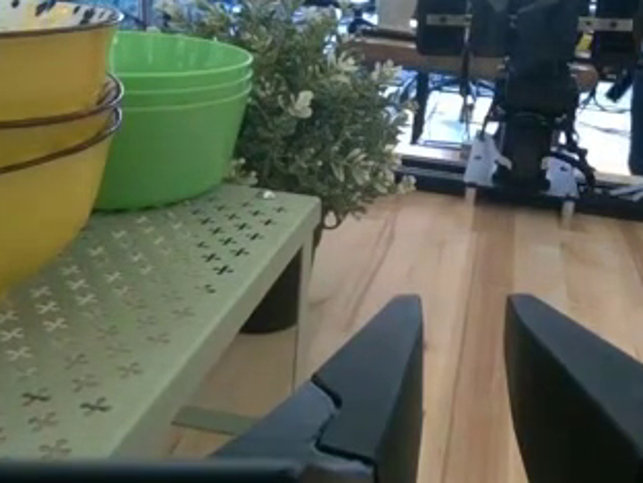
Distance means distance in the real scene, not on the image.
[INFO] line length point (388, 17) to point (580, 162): 168.1 centimeters
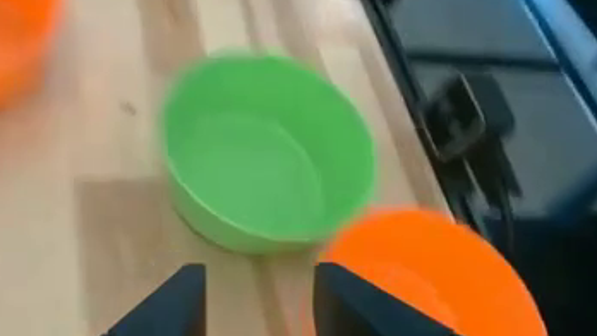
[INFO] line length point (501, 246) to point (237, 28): 22.7 centimeters
